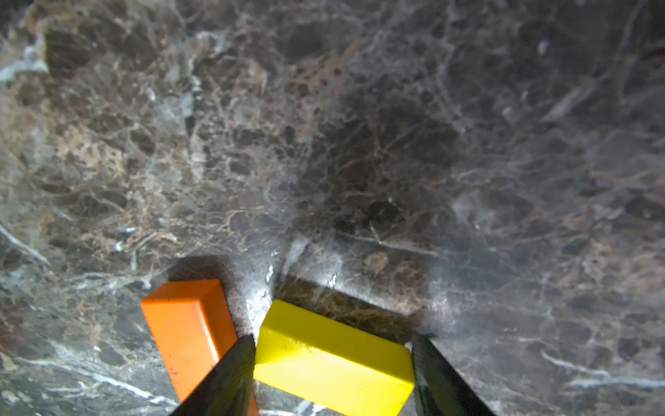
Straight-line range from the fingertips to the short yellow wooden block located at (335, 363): 8 mm.
